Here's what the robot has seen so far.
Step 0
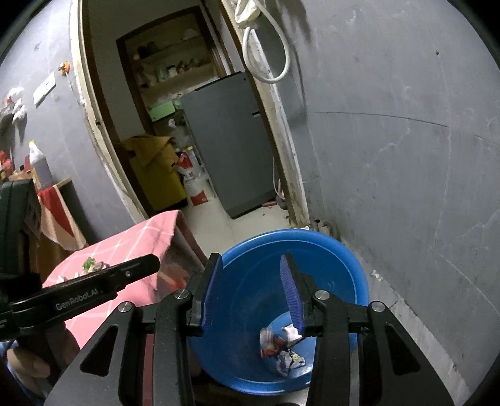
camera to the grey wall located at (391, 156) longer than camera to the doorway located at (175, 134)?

no

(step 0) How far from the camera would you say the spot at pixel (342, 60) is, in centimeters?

about 35.8 centimeters

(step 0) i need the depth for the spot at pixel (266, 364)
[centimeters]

about 33.1 centimeters

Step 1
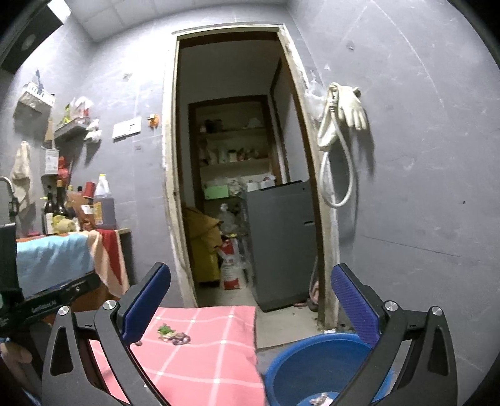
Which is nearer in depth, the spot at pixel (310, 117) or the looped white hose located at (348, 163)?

the looped white hose located at (348, 163)

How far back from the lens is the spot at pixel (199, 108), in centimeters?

about 210.6 centimeters

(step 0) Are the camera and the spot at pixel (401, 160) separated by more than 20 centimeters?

yes

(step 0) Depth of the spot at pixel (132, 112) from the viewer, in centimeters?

about 150.3 centimeters

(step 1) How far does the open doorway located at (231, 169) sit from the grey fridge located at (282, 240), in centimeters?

about 118.9 centimeters

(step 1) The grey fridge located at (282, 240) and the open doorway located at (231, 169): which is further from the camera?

the open doorway

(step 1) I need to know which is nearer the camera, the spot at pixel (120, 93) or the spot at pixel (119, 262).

the spot at pixel (119, 262)

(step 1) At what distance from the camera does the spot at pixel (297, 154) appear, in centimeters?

about 158.9 centimeters

